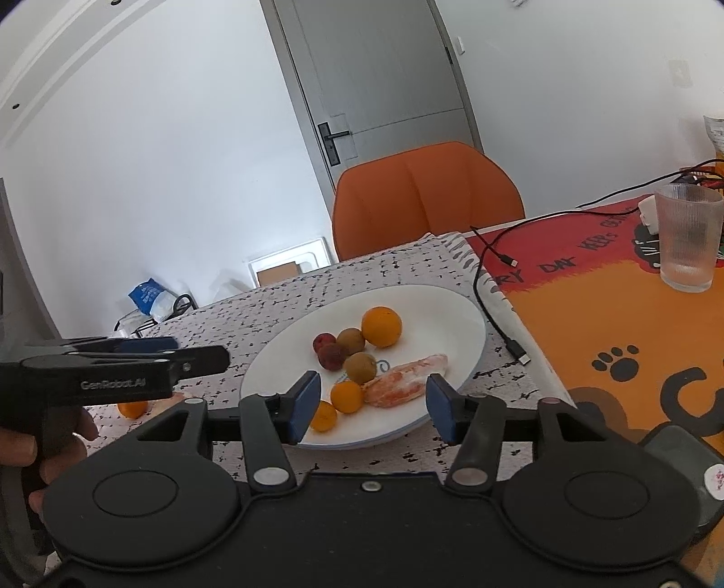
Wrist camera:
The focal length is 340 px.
In three-dimensional space, how far apart are the spot at (263, 76) and the spot at (467, 225)? Answer in centimeters.
From the spot at (263, 76) to the spot at (467, 225) it is 142 centimetres.
Distance of the spot at (586, 471) from the lens? Answer in centimeters.
In camera coordinates, the spot at (586, 471) has a depth of 5 centimetres.
Is the spot at (263, 76) or the spot at (467, 225) the nearer one?
In this photo, of the spot at (263, 76) and the spot at (467, 225), the one closer to the camera is the spot at (467, 225).
camera to the spot at (208, 195) distance pls
Answer in centimeters.
From the lens, the spot at (208, 195) is about 169 centimetres away.
What is the direct line distance between the spot at (523, 119) and the spot at (586, 471)? Answer in centimeters.
A straight line from the spot at (523, 119) to the spot at (586, 471) would be 135 centimetres long.
What depth does the camera see the spot at (523, 119) at? Answer in centimeters.
The distance from the camera to the spot at (523, 119) is 106 centimetres.
From where this photo was taken, how far away is the spot at (464, 122)? Answer in centimeters.
The depth of the spot at (464, 122) is 156 centimetres.
